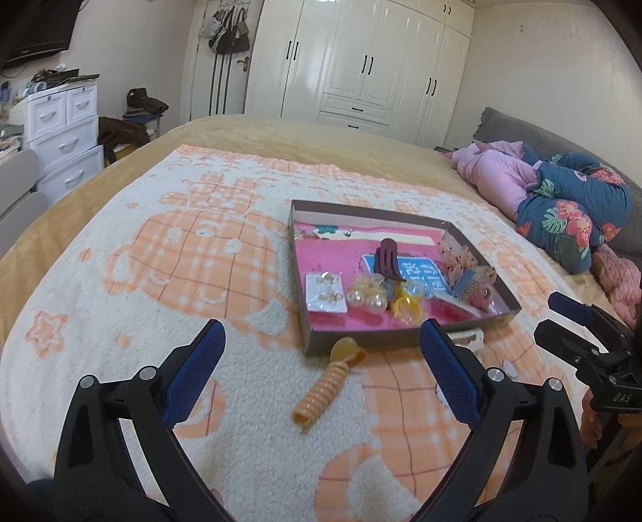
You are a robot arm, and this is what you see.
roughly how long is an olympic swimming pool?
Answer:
50 metres
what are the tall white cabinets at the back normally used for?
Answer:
They're used for storing clothes and other household things.
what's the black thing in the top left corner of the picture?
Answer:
a wall-mounted tv
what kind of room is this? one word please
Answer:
bedroom
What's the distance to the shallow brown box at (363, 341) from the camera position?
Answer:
19.8 cm.
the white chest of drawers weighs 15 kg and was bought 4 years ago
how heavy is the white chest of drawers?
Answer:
15 kg
